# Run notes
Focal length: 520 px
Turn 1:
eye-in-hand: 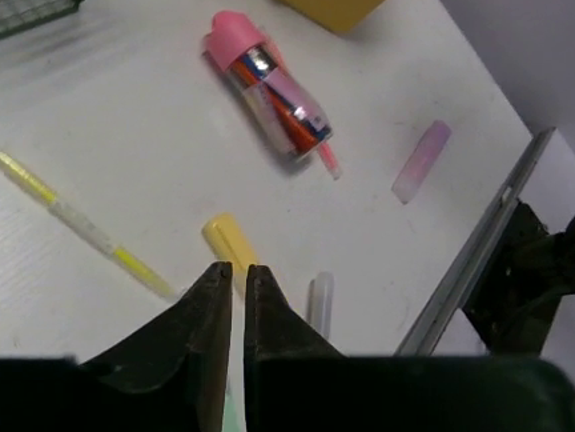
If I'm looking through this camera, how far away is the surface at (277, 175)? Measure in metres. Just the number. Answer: 0.436
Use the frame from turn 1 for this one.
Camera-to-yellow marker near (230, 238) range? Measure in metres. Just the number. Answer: 0.373
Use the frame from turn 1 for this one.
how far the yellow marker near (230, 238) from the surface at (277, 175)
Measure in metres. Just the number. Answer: 0.086
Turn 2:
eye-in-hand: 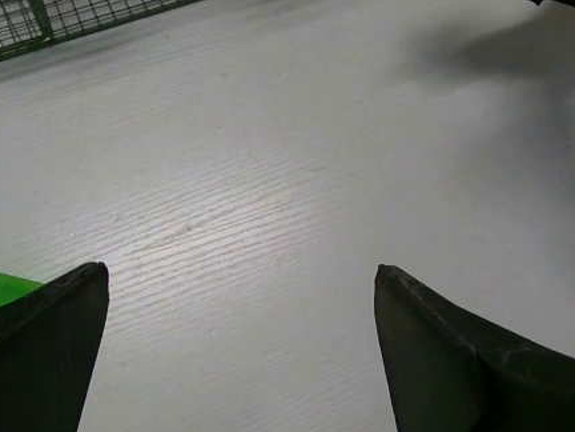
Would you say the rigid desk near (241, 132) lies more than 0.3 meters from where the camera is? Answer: Yes.
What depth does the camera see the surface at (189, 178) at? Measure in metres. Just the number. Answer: 0.364
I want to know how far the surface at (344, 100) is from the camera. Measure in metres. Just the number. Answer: 0.400
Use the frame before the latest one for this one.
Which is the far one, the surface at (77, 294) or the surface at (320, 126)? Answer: surface at (320, 126)
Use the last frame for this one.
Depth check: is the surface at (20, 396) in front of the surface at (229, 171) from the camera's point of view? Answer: Yes.
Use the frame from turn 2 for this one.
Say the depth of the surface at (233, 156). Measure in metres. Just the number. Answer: 0.373
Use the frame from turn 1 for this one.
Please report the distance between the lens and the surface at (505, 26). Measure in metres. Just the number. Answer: 0.720
